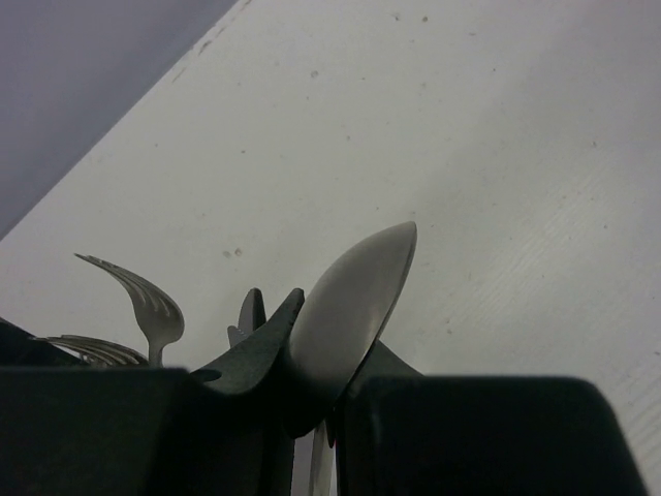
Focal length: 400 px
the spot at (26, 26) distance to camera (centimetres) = 37.7
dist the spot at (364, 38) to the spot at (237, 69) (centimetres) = 13.4
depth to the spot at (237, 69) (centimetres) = 40.9
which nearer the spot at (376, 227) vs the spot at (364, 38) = spot at (376, 227)
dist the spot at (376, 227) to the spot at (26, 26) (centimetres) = 38.4
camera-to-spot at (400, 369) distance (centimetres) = 8.0
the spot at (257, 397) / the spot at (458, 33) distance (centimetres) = 36.0
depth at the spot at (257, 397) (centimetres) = 6.2
